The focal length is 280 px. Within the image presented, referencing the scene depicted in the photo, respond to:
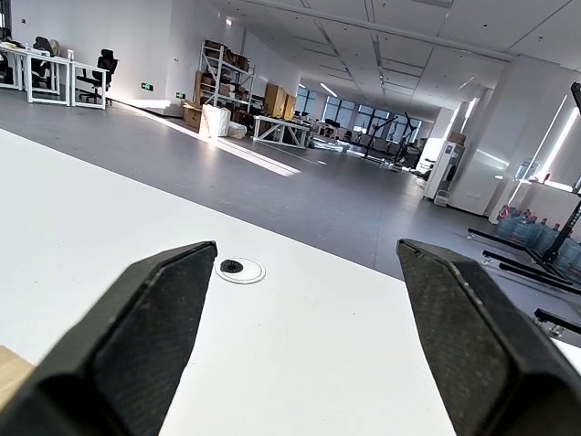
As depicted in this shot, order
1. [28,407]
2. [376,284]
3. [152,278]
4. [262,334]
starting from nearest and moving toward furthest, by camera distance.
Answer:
[28,407] < [152,278] < [262,334] < [376,284]

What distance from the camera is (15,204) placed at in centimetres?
35.8

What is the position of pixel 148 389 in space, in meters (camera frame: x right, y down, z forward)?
(-0.031, 0.038, 0.061)

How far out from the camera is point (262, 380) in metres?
0.204

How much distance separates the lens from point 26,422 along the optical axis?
40 millimetres

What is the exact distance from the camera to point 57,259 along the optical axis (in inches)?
11.09

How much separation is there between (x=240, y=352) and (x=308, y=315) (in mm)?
86

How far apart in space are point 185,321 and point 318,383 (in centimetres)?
17.5

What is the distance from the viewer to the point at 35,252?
0.283 meters

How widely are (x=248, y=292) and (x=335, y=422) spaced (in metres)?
0.149

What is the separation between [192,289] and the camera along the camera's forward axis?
0.083 meters

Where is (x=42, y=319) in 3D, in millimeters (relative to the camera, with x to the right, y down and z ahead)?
(-188, 77, 213)

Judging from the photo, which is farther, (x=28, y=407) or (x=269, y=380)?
(x=269, y=380)

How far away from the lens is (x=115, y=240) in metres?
0.335

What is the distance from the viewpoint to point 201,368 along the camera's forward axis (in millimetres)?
202

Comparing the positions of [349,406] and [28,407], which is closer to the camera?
[28,407]

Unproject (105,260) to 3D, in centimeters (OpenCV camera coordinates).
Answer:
(-19.3, 4.5, 29.7)

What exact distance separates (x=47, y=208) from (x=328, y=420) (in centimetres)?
41.1

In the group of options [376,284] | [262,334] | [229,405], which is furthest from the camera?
[376,284]

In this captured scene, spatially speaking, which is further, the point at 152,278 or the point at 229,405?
the point at 229,405

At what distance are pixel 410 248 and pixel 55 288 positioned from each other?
29.4cm

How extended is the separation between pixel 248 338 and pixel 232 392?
0.167ft

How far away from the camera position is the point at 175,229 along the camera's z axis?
0.392m
